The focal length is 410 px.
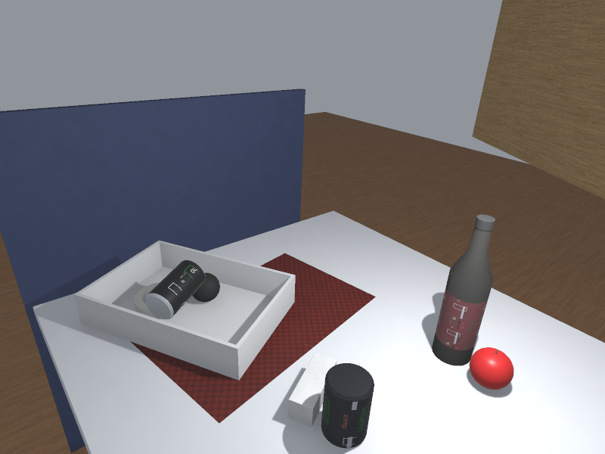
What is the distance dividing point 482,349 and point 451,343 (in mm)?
55

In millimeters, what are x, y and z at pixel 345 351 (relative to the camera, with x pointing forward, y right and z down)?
(828, 87, 250)

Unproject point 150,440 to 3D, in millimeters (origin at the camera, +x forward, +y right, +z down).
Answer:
(636, -236, 330)

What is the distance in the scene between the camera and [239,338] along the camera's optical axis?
2.771ft

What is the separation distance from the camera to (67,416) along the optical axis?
1294 mm

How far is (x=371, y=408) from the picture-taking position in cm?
70.6

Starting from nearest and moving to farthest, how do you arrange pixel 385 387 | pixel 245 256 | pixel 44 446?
pixel 385 387 < pixel 245 256 < pixel 44 446

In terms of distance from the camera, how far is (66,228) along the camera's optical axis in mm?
1085

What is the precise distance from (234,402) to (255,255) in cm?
50.2

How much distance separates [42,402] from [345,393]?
1.443 m

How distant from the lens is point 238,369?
29.06 inches

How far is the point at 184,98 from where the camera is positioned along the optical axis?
1.162 metres

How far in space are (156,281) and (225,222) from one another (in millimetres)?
434

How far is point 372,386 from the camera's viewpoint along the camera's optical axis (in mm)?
612

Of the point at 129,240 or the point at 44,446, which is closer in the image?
the point at 129,240

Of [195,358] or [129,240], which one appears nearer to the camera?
[195,358]

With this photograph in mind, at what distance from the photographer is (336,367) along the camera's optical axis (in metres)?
0.641

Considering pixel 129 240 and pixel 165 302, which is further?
pixel 129 240

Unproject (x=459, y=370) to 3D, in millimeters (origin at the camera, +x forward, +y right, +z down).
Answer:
(794, 303, 277)

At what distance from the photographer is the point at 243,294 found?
98.1 cm

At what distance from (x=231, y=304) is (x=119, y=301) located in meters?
0.256

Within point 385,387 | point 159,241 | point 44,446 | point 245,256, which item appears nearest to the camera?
point 385,387

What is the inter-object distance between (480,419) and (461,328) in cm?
15.3
